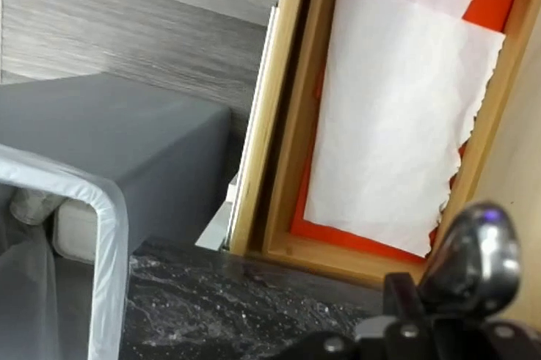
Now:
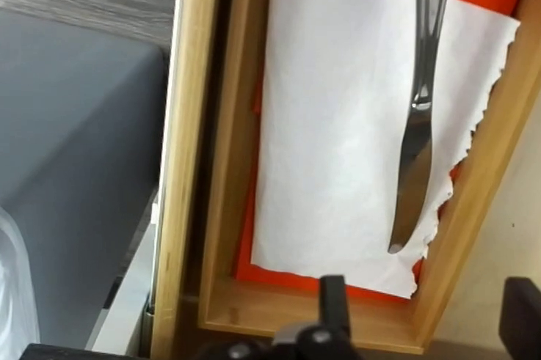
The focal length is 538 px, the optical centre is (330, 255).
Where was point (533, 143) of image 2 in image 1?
[524, 133]
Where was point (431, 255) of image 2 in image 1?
[443, 220]
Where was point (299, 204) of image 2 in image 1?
[343, 171]
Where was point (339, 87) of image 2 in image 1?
[377, 80]
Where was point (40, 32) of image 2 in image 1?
[134, 90]
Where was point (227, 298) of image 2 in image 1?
[285, 241]
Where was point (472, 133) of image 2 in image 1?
[474, 118]
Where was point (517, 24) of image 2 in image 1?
[504, 37]
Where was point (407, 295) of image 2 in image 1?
[423, 255]
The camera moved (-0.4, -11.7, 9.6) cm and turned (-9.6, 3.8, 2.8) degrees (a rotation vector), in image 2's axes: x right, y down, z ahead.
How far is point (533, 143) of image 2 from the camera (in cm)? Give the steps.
In image 1: (524, 133)
Lens distortion: small
Corrected for the turn = (524, 133) rotated by (9.6, -3.8, -2.8) degrees = (485, 28)
Parallax in y = 28 - 143 = -115 px
Pixels from centre = 28 - 255 = -227 px
Depth = (focal length * move down - pixels from centre * move ahead) / parallax = (538 * (-11.7) - (-227) * 9.6) / (-115) = (-6294.6 - (-2179.2)) / (-115) = -4115.4 / (-115) = 35.8 cm
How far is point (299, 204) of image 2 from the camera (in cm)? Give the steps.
In image 1: (343, 171)
Lens distortion: small
Corrected for the turn = (343, 171) rotated by (9.6, -3.8, -2.8) degrees = (300, 75)
Parallax in y = 75 - 204 = -129 px
Pixels from centre = 75 - 255 = -180 px
Depth = (focal length * move down - pixels from centre * move ahead) / parallax = (538 * (-11.7) - (-180) * 9.6) / (-129) = (-6294.6 - (-1728)) / (-129) = -4566.6 / (-129) = 35.4 cm
